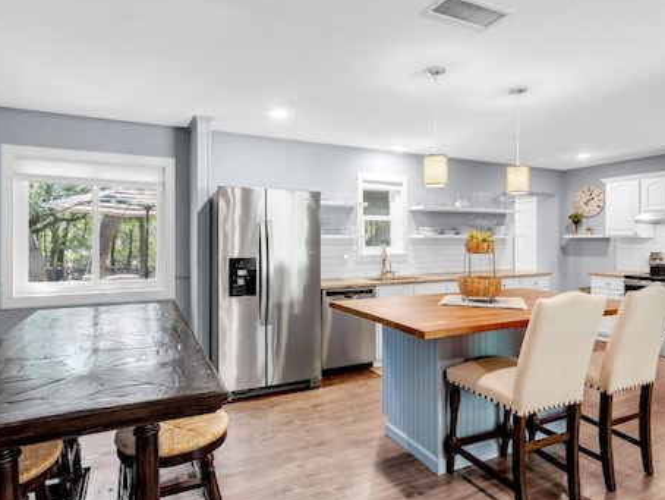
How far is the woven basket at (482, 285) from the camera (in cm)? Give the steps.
Opposite edges: (458, 286), (502, 287)
Real size ≈ 28.8 cm
Apparent size = sqrt((502 - 458)^2 + (287 - 286)^2) = 44 px
Focal length ≈ 450 px
Distance from the camera = focal length * real size / apparent size = 450 * 28.8 / 44 = 294.5 cm
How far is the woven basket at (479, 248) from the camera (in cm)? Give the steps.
Opposite edges: (464, 248), (494, 248)
Real size ≈ 19.3 cm
Apparent size = 494 - 464 = 30 px
Distance from the camera = focal length * real size / apparent size = 450 * 19.3 / 30 = 289.5 cm
